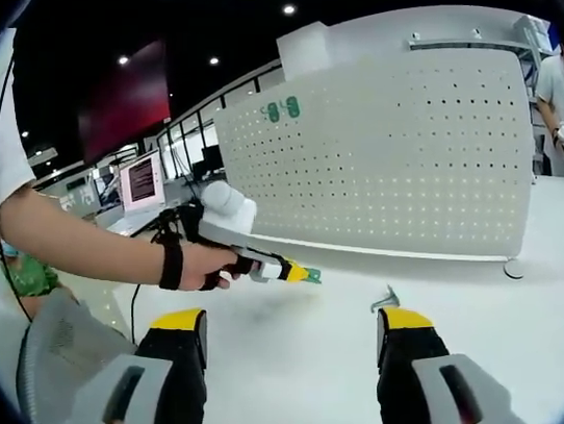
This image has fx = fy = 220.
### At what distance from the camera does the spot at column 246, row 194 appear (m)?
0.59 metres

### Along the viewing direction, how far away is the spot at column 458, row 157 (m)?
0.26 metres

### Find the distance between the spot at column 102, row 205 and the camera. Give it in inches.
136 inches

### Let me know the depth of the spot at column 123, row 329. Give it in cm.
31 centimetres

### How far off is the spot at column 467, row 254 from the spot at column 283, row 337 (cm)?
36 centimetres

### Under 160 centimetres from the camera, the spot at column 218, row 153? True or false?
false

